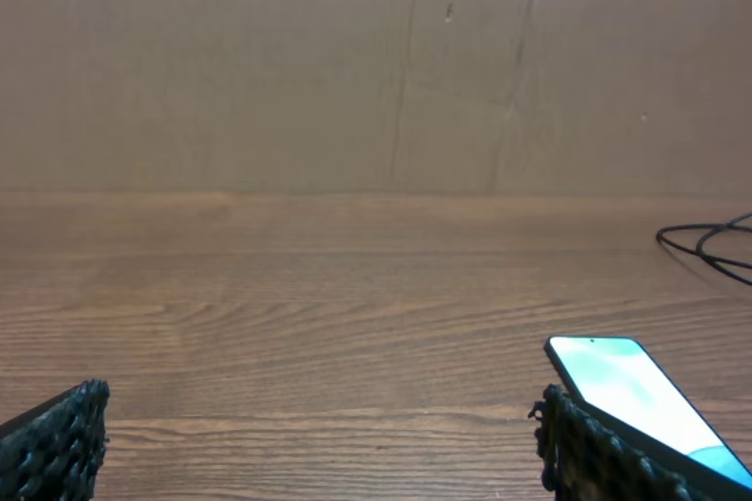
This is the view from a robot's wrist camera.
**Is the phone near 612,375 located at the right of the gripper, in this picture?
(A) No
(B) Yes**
(B)

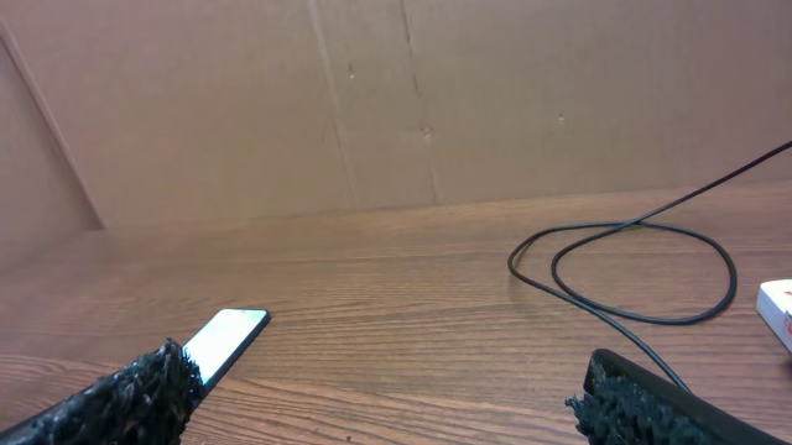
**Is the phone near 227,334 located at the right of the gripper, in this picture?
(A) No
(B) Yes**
(A)

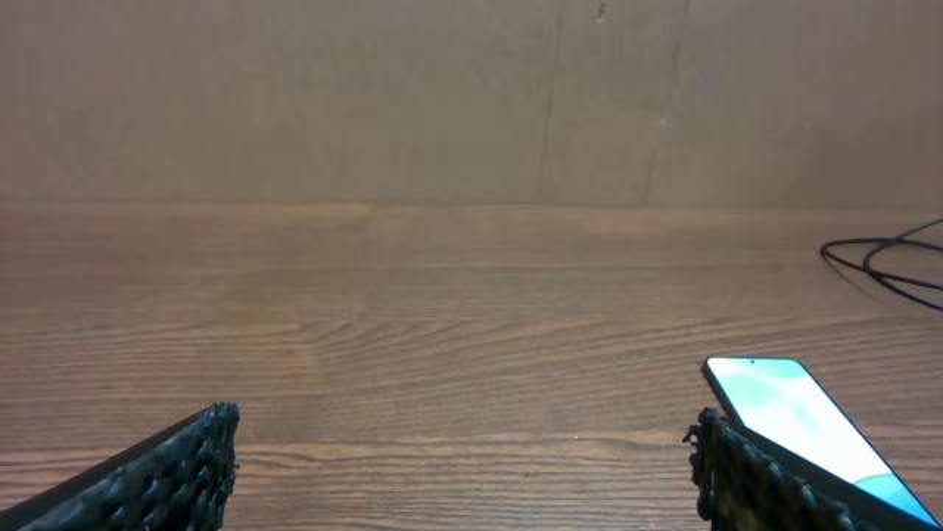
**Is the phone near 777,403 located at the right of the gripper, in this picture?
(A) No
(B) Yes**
(B)

